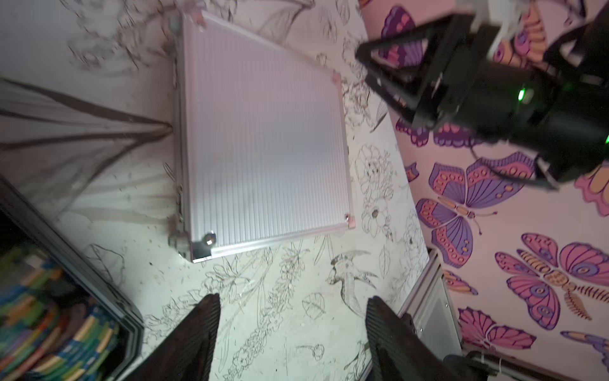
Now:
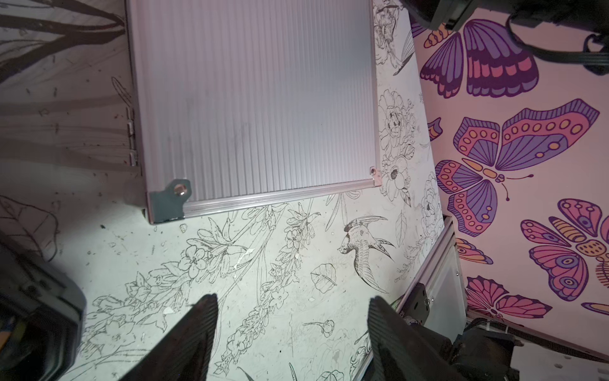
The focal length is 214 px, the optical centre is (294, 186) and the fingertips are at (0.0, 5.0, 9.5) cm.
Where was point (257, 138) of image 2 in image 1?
[258, 201]
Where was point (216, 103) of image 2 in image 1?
[233, 182]
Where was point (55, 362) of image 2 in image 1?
[130, 353]
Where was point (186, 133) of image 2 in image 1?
[214, 203]
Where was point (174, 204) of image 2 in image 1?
[206, 249]
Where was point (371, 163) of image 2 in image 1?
[346, 210]
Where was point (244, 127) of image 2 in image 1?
[250, 195]
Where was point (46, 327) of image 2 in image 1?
[129, 329]
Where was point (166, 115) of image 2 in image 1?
[203, 194]
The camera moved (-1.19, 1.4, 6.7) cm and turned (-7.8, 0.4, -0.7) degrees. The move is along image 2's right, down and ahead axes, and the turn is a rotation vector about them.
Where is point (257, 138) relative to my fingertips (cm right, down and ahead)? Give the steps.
In image 1: (258, 201)
Lens distortion: small, but non-square pixels can throw off triangulation
Depth ≈ 13.5 cm
Right of the camera ≈ -2.4 cm
Down from the camera ≈ -2.8 cm
Offset = (right, down, depth) - fingertips = (-2.4, -2.8, 13.5) - (0.0, 5.0, 9.5) = (-2.4, -7.8, 4.0) cm
Between the fingers? no
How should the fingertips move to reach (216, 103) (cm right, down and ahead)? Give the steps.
In image 1: (233, 182)
Lens distortion: small, but non-square pixels can throw off triangulation
Depth ≈ 12.0 cm
Right of the camera ≈ -4.4 cm
Down from the camera ≈ -4.4 cm
Offset = (right, down, depth) - fingertips = (-4.4, -4.4, 12.0) - (0.0, 5.0, 9.5) = (-4.4, -9.4, 2.5) cm
Between the fingers? no
